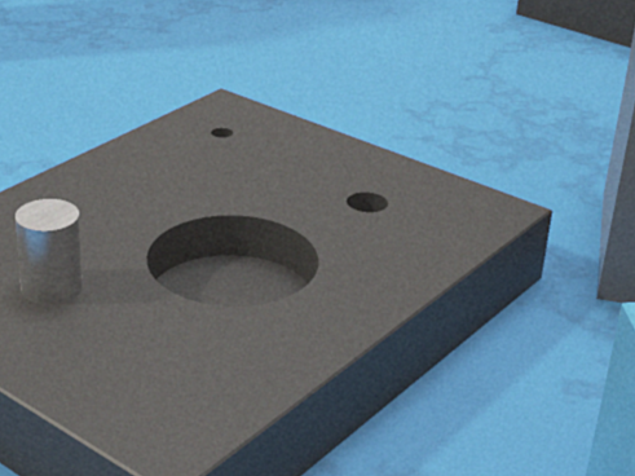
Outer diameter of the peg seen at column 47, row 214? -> About 0.014 meters.
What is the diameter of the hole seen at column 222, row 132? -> About 0.007 meters.
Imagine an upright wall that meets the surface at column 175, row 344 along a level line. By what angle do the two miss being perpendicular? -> About 0 deg.
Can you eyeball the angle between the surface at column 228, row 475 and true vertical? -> About 0 deg.
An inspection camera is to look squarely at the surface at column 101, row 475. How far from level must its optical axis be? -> About 0 deg.
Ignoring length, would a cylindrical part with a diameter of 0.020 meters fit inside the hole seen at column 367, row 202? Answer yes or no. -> No.
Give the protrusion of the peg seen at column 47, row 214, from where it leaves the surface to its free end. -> About 0.020 meters.
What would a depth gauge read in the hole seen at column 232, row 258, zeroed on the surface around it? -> About 0.012 meters.
